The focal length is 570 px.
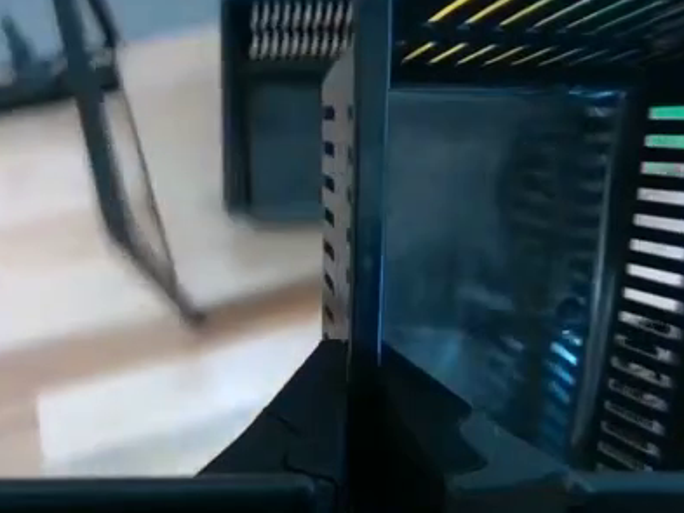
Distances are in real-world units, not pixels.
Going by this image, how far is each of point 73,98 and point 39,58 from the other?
37 millimetres

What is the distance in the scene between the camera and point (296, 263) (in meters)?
0.361

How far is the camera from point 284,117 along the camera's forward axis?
392 mm

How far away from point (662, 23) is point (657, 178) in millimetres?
62

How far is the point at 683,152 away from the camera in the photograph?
0.512 ft

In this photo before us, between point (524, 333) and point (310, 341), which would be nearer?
point (524, 333)

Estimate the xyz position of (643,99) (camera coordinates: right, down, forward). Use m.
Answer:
(0.083, -0.043, 0.164)

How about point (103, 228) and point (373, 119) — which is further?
point (103, 228)

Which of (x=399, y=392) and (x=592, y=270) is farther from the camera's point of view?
(x=592, y=270)

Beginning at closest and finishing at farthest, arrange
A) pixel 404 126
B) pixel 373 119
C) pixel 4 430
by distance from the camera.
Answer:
pixel 373 119, pixel 404 126, pixel 4 430

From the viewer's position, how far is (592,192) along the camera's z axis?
6.64 inches

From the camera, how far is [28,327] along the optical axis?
0.367 m

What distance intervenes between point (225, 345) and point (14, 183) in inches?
8.08

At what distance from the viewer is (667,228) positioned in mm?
160

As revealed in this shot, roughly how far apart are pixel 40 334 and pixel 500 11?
365mm

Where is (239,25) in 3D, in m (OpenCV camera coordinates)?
(-0.066, -0.148, 0.358)

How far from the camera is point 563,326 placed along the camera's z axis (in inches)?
6.73

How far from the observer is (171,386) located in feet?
1.193

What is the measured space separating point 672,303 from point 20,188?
1.370 feet

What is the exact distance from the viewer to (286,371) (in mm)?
378

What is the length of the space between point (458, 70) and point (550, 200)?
0.163ft

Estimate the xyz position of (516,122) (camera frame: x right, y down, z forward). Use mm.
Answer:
(47, -37, 160)

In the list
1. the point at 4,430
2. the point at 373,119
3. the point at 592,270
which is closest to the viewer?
the point at 373,119
